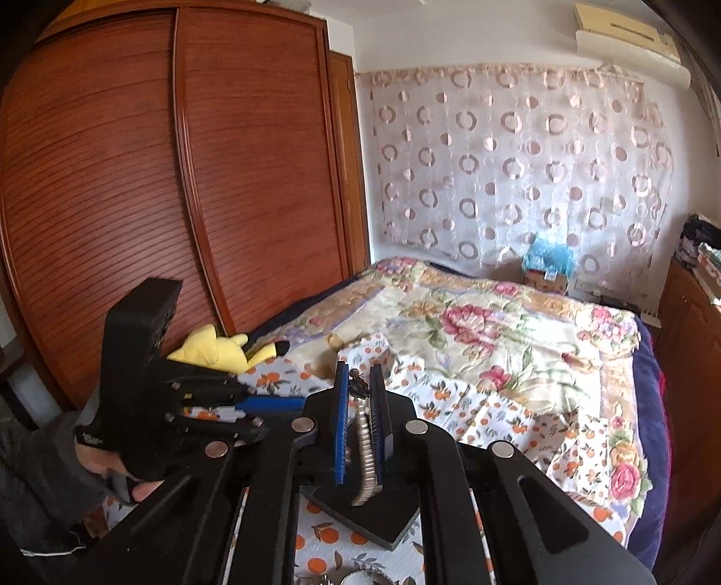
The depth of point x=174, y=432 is 5.2 in.
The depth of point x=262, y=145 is 34.8 in.
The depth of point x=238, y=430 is 6.1 in.
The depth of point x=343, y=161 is 48.5 in.
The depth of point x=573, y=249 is 56.4 in.
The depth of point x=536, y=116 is 46.4 in.
